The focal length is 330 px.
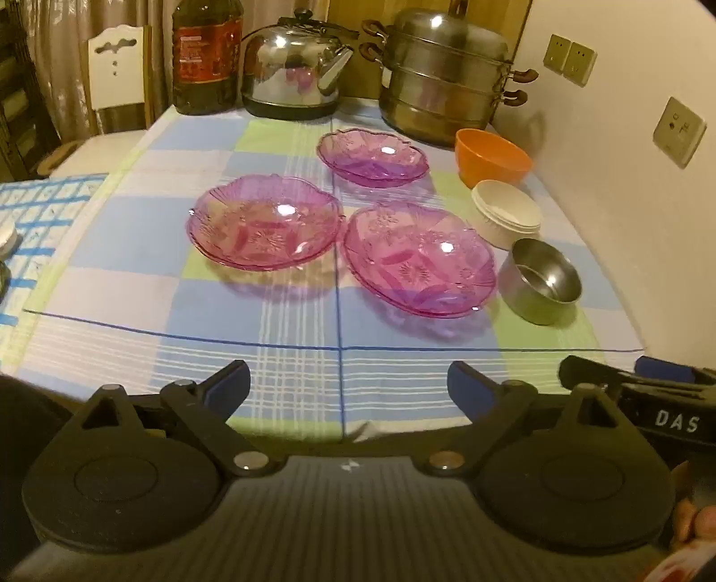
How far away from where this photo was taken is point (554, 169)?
60.7 centimetres

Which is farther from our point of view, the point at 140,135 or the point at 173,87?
the point at 140,135

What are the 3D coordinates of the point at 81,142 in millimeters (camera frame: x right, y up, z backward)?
(-1689, 885, -1443)

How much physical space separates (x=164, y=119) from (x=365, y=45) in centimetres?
48.2

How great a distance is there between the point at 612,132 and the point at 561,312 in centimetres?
39.3

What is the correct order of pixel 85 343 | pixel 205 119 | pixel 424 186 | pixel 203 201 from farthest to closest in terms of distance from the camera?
1. pixel 205 119
2. pixel 424 186
3. pixel 203 201
4. pixel 85 343

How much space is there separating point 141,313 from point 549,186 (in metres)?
0.781

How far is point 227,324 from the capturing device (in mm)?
314

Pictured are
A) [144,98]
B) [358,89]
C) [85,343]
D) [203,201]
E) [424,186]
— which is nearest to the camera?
[85,343]

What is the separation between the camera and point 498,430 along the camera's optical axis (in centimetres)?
6.7

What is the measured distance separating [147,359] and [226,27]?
638 millimetres

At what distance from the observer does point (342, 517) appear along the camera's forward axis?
0.149 feet

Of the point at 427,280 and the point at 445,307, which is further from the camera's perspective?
the point at 427,280

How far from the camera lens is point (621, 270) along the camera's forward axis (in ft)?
1.415

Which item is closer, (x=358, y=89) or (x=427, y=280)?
(x=427, y=280)

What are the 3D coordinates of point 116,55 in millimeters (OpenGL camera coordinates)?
(-1057, 1032, -956)

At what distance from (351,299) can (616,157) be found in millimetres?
541

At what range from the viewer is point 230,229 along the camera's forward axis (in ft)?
1.311

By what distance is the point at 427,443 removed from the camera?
0.270 m

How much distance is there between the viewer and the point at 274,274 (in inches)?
14.49

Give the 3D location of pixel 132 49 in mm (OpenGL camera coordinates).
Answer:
(-964, 1035, -965)

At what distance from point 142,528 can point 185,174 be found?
1.749 ft

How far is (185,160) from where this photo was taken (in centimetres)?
49.6
